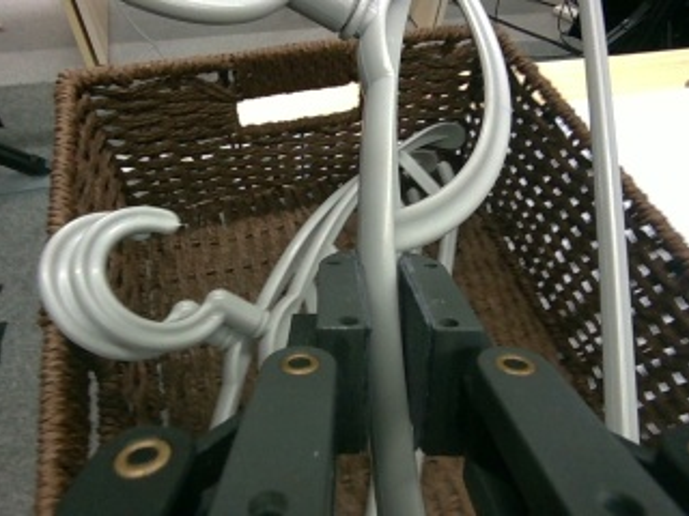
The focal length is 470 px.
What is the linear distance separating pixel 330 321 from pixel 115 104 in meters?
0.24

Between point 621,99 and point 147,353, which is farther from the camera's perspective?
point 621,99

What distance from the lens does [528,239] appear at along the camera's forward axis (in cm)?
30.9

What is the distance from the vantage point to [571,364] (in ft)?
0.94

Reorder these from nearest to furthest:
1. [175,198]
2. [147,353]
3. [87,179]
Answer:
[147,353], [87,179], [175,198]

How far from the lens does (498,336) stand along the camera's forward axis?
0.30 meters

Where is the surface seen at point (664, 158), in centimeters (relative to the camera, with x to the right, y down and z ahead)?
(29.1, -9.1, 42.4)

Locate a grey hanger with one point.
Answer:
[380, 194]

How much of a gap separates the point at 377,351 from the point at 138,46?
6.083 feet

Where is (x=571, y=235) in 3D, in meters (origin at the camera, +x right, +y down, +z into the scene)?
(0.130, -0.013, 0.268)

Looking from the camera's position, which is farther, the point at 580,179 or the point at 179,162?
the point at 179,162

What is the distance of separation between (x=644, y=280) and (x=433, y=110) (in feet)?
0.59

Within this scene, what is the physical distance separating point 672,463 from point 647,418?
0.751ft

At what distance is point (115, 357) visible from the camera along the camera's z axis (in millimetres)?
171

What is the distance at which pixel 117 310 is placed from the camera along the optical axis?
0.17 meters

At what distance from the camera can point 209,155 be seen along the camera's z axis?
303 mm

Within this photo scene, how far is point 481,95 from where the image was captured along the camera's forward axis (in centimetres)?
32.2

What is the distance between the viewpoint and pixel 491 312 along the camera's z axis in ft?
1.01
